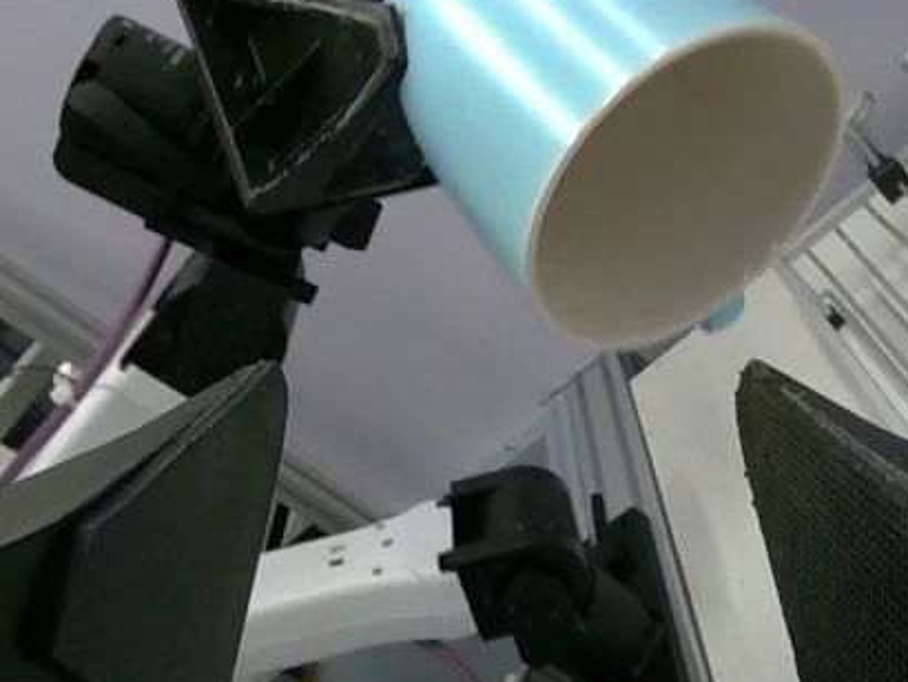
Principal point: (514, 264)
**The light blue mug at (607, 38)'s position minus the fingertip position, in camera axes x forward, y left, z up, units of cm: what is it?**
[0.4, -1.8, 5.8]

